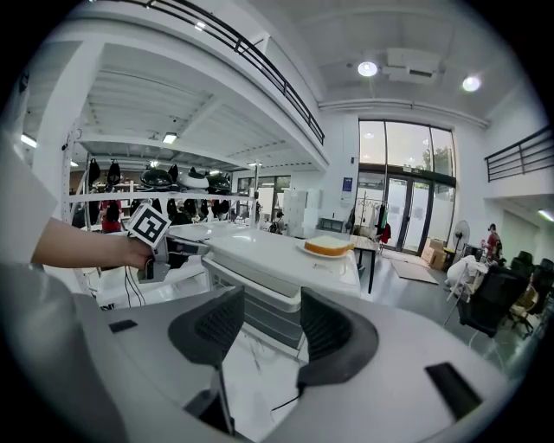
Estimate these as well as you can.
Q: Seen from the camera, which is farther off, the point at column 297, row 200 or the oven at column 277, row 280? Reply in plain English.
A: the point at column 297, row 200
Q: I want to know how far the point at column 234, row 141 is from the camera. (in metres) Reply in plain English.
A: Estimated at 2.85 m.
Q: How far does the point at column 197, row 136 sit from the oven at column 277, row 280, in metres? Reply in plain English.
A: I get 3.48 m.
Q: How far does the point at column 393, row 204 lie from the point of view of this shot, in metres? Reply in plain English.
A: Maybe 3.24 m.
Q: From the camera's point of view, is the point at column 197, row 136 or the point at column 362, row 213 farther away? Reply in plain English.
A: That's the point at column 362, row 213.
